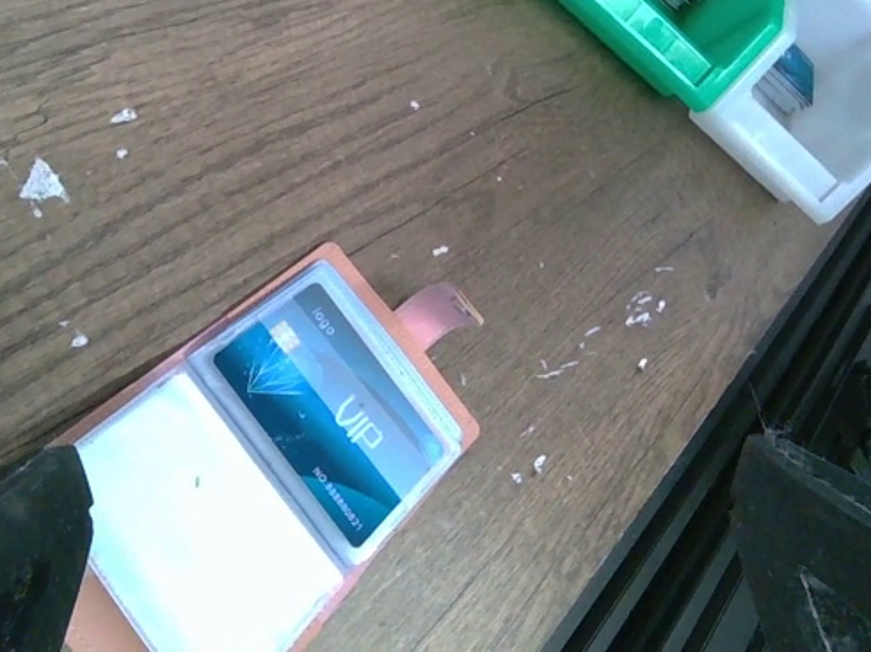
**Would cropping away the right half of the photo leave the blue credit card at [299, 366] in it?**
yes

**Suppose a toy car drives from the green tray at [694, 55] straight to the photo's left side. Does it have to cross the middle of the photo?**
yes

